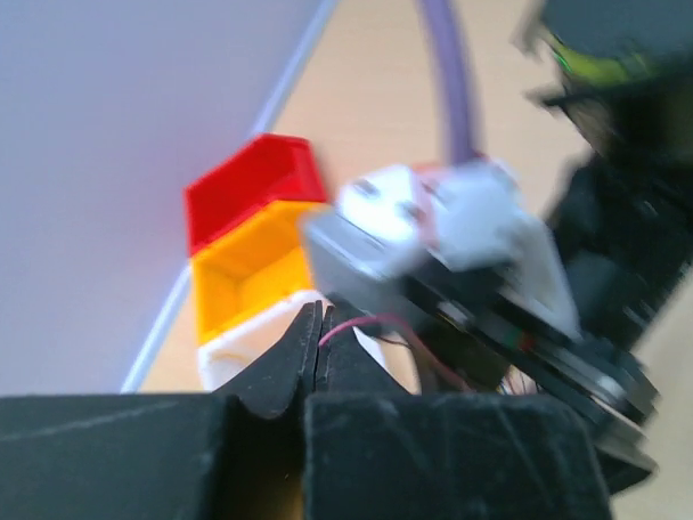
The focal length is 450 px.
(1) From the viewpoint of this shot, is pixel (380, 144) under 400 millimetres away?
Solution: No.
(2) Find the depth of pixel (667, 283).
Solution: I'd say 161 millimetres.
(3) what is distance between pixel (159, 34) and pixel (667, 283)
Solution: Approximately 613 millimetres.
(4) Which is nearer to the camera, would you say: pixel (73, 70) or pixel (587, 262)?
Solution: I'd say pixel (587, 262).
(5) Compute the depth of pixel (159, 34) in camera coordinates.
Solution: About 563 millimetres.
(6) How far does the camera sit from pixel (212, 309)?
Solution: Around 517 millimetres.
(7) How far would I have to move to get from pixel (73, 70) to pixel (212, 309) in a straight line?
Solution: 312 millimetres or so.
